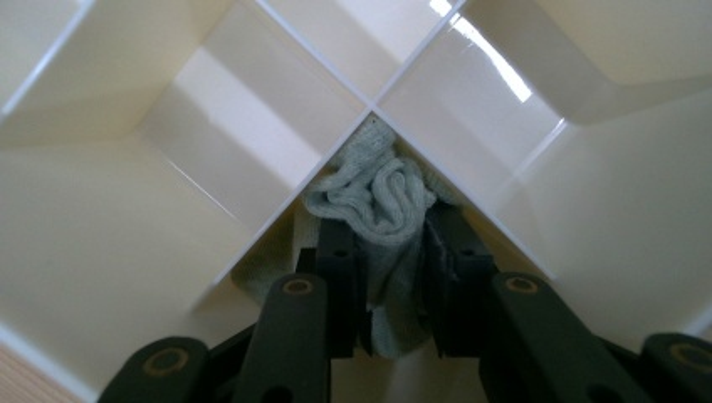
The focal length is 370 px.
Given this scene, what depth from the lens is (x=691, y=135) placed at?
91mm

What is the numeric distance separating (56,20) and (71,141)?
0.048m

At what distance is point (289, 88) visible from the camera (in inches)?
4.80

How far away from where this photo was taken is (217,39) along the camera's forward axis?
0.119 meters

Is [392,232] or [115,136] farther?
[115,136]

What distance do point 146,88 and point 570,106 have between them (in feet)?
0.450

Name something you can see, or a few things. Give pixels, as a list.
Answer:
- crumpled grey-green cloth (378, 193)

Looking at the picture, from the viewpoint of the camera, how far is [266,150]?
12.6 centimetres

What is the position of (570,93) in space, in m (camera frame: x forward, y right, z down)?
(0.120, 0.071, -0.036)

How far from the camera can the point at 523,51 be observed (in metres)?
0.118

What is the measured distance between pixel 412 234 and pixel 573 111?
77mm

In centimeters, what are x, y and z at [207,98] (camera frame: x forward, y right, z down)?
(12.3, -5.0, -3.5)

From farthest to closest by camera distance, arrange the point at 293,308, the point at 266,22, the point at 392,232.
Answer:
the point at 266,22, the point at 392,232, the point at 293,308

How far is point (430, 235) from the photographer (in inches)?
3.35

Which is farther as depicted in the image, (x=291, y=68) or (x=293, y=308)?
(x=291, y=68)

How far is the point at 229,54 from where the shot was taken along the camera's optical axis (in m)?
0.120

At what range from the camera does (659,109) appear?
0.330 ft
